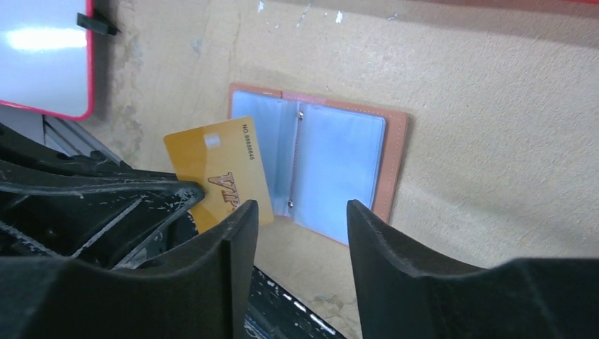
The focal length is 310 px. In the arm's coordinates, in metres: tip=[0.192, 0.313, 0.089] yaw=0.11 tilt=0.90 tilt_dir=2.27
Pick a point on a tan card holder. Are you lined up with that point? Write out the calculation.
Tan card holder: at (339, 165)
Spot straight below the gripper: (364, 180)
Error right in the image ≈ -0.020 m
Error up in the image ≈ 0.008 m
Image right, in the arm's axes = (cos(yaw), sin(yaw)) = (cos(0.11), sin(0.11)) = (0.994, 0.110)
Image up, in the arm's axes = (-sin(yaw), cos(yaw)) = (-0.110, 0.994)
Move = error right × image right + error up × image up = -0.020 × (0.994, 0.110) + 0.008 × (-0.110, 0.994) = (-0.021, 0.006) m
Goal = tip + move = (0.192, 0.313) + (-0.021, 0.006) = (0.171, 0.319) m
Length of the move = √((-0.021)² + 0.006²) = 0.022 m
Lined up (within 0.02 m)? 0.022 ≥ 0.02, so no
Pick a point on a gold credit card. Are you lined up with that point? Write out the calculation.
Gold credit card: at (217, 175)
Spot straight below the gripper: (364, 180)
Error right in the image ≈ -0.075 m
Error up in the image ≈ 0.005 m
Image right, in the arm's axes = (cos(yaw), sin(yaw)) = (cos(0.11), sin(0.11)) = (0.994, 0.110)
Image up, in the arm's axes = (-sin(yaw), cos(yaw)) = (-0.110, 0.994)
Move = error right × image right + error up × image up = -0.075 × (0.994, 0.110) + 0.005 × (-0.110, 0.994) = (-0.075, -0.003) m
Goal = tip + move = (0.192, 0.313) + (-0.075, -0.003) = (0.117, 0.310) m
Length of the move = √((-0.075)² + (-0.003)²) = 0.075 m
Lined up (within 0.02 m)? 0.075 ≥ 0.02, so no
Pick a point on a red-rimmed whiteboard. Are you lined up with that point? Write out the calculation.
Red-rimmed whiteboard: at (42, 57)
Spot straight below the gripper: (364, 180)
Error right in the image ≈ -0.386 m
Error up in the image ≈ 0.112 m
Image right, in the arm's axes = (cos(yaw), sin(yaw)) = (cos(0.11), sin(0.11)) = (0.994, 0.110)
Image up, in the arm's axes = (-sin(yaw), cos(yaw)) = (-0.110, 0.994)
Move = error right × image right + error up × image up = -0.386 × (0.994, 0.110) + 0.112 × (-0.110, 0.994) = (-0.396, 0.069) m
Goal = tip + move = (0.192, 0.313) + (-0.396, 0.069) = (-0.204, 0.382) m
Length of the move = √((-0.396)² + 0.069²) = 0.402 m
Lined up (within 0.02 m)? 0.402 ≥ 0.02, so no
